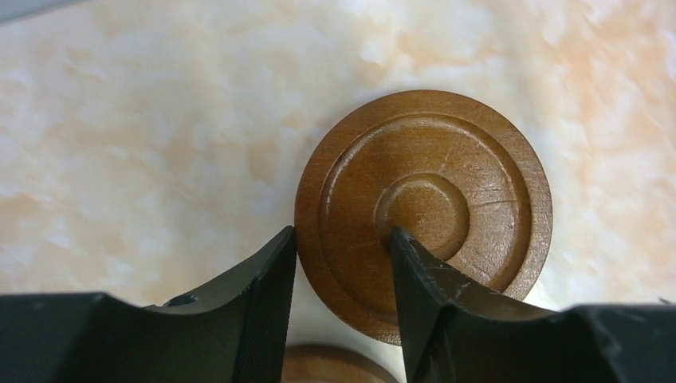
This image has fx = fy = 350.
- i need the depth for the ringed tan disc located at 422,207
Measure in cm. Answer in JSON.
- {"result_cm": 14.8}
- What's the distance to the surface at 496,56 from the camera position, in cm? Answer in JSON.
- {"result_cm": 15.1}
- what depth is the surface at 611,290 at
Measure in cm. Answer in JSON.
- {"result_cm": 15.7}
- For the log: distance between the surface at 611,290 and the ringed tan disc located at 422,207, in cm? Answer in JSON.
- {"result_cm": 9.8}
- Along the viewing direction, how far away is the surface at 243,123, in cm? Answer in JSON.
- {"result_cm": 15.2}
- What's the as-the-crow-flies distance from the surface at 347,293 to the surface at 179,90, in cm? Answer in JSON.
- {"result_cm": 11.6}
